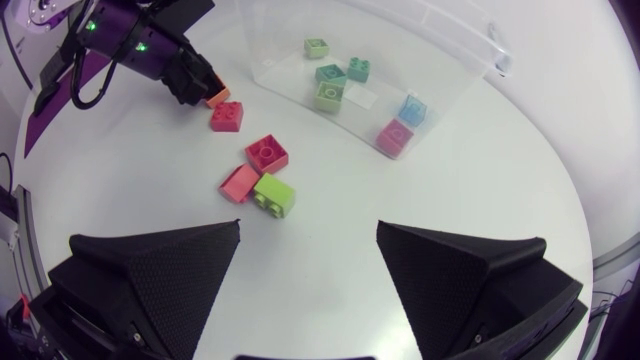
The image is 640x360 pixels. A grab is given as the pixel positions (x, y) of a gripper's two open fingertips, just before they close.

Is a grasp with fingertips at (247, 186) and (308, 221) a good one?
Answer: No

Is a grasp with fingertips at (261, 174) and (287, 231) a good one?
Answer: No

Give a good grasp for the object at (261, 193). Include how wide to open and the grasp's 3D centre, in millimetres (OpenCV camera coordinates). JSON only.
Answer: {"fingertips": [[255, 230], [290, 175]], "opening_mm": 64, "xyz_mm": [-35, 31, 210]}

